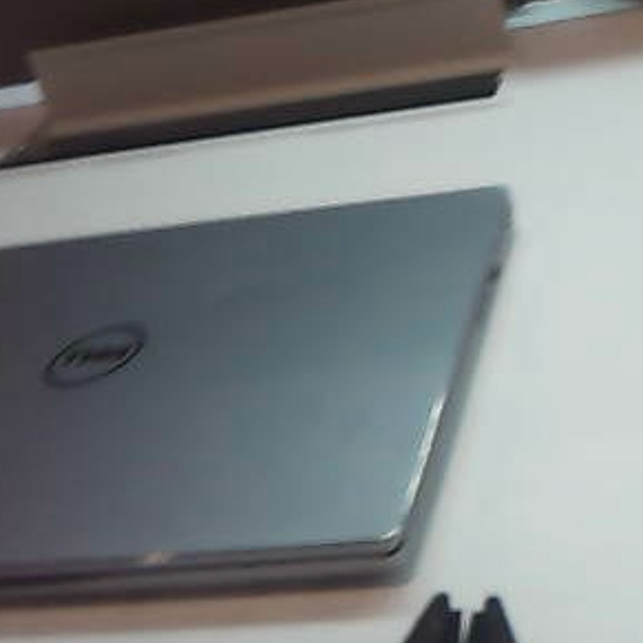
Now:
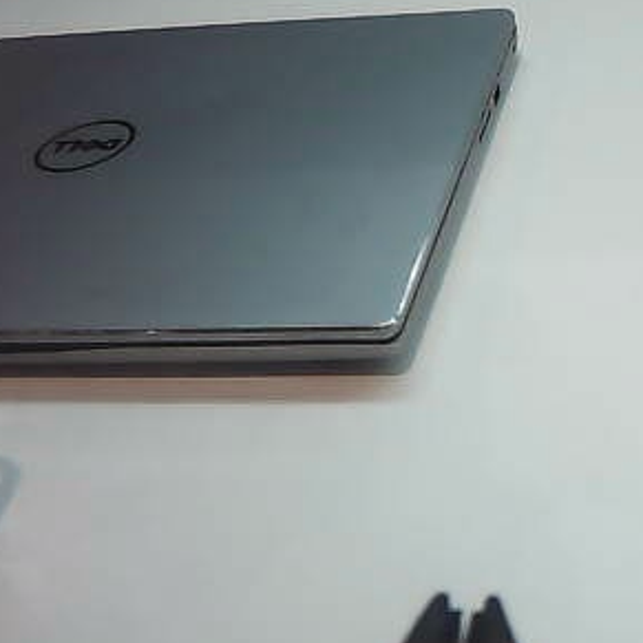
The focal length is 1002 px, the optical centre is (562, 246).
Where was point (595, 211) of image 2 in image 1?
[595, 393]
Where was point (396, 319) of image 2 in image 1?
[398, 528]
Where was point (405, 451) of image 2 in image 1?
out of view
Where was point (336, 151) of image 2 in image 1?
[338, 348]
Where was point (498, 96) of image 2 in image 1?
[495, 275]
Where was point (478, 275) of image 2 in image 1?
[481, 470]
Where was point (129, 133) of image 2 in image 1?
[137, 340]
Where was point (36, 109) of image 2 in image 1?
[47, 318]
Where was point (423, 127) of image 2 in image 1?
[421, 317]
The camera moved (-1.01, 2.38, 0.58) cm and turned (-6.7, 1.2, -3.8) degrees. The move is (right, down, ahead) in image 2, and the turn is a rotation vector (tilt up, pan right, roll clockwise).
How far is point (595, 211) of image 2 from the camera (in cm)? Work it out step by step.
Match in image 1: (595, 393)
Lens distortion: small
Corrected for the turn = (595, 393) rotated by (6.7, -1.2, 3.8) degrees = (568, 276)
Parallax in y = 276 − 211 = 65 px
Pixels from centre = 276 − 246 = 30 px
Depth = (focal length × move down − pixels from centre × move ahead) ÷ parallax = (1002 × 2.38 − 30 × 0.58) ÷ 65 = (2384.76 − 17.4) ÷ 65 = 2367.36 ÷ 65 = 36.4 cm
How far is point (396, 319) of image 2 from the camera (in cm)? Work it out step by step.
Match in image 1: (398, 528)
Lens distortion: small
Corrected for the turn = (398, 528) rotated by (6.7, -1.2, 3.8) degrees = (367, 394)
Parallax in y = 394 − 319 = 75 px
Pixels from centre = 394 − 246 = 148 px
Depth = (focal length × move down − pixels from centre × move ahead) ÷ parallax = (1002 × 2.38 − 148 × 0.58) ÷ 75 = (2384.76 − 85.84) ÷ 75 = 2298.92 ÷ 75 = 30.7 cm
